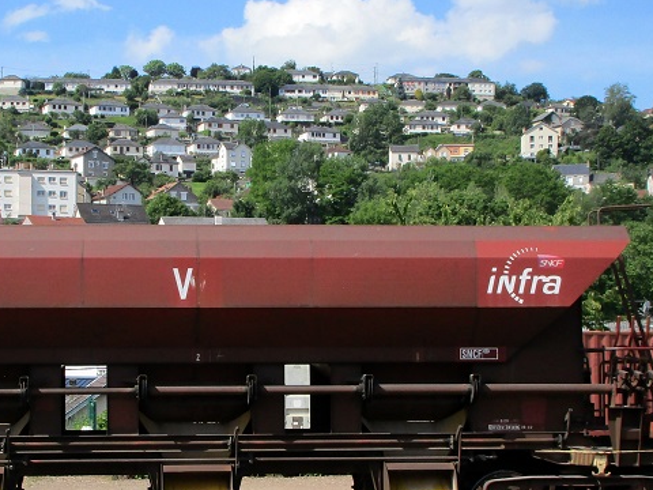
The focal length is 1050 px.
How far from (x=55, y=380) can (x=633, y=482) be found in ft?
24.0

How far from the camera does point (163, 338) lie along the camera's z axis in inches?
492

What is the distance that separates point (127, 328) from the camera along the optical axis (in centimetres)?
1234

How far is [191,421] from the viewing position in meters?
13.0

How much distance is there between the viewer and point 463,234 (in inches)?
523

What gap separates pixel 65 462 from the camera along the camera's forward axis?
12.4 meters

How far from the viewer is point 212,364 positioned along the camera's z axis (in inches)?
503

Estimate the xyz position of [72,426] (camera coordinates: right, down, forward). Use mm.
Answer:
(-3898, 2796, 15732)

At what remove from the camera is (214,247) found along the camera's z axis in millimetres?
12492

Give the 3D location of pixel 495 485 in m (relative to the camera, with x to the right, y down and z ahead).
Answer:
(2.10, 3.00, 13.21)

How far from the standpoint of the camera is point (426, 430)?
13.5m

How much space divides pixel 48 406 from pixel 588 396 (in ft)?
22.4

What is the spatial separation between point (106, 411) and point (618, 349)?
256 inches

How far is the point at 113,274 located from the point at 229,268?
1370 millimetres

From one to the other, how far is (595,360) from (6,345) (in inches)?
310

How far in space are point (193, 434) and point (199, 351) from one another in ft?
3.41

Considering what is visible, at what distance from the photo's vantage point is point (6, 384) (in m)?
12.5

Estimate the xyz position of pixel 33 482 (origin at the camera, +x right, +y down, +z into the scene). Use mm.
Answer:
(-6225, 5054, 21605)
